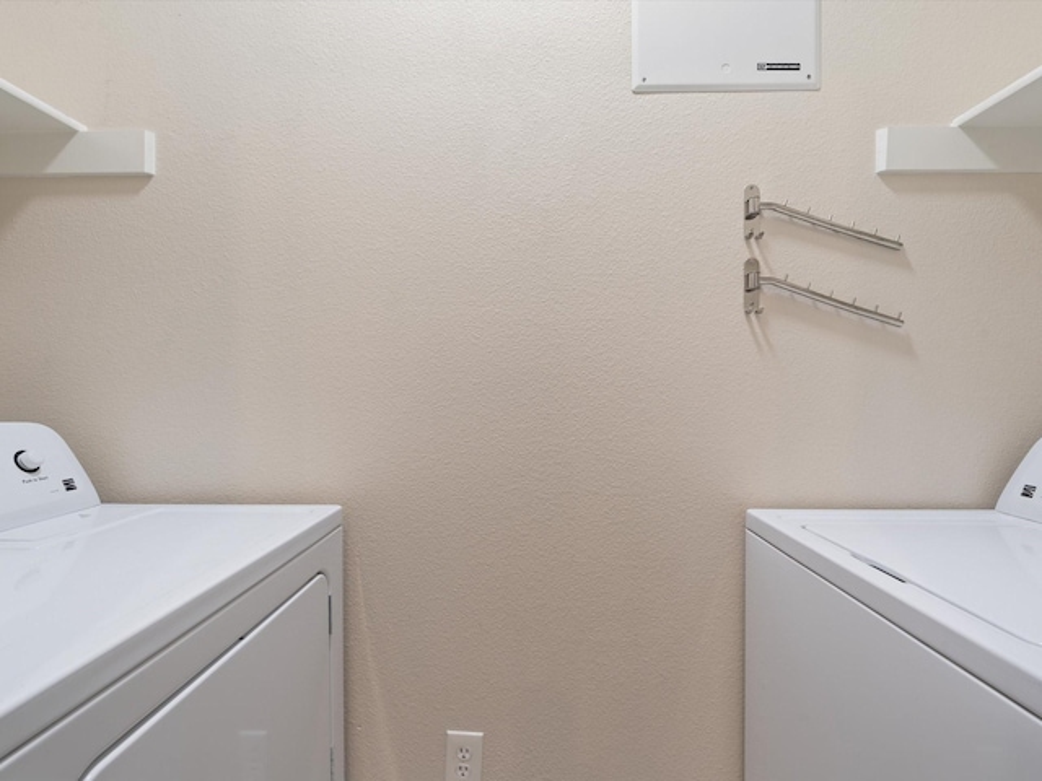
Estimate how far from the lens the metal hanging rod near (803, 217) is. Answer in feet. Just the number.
4.2

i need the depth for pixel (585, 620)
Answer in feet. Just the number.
4.3

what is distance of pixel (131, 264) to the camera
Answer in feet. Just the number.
4.4

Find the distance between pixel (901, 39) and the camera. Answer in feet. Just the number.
4.3

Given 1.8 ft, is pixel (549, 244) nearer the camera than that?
no

